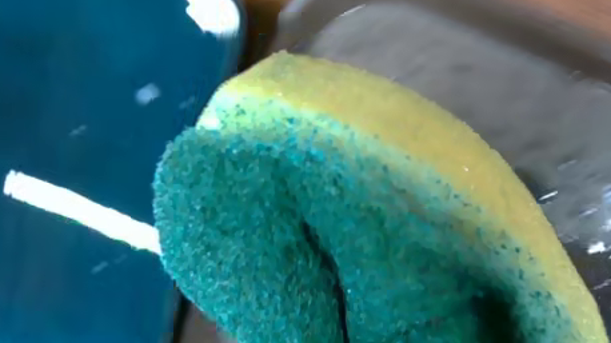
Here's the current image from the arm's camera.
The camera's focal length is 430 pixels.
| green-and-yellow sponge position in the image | <371, 255> |
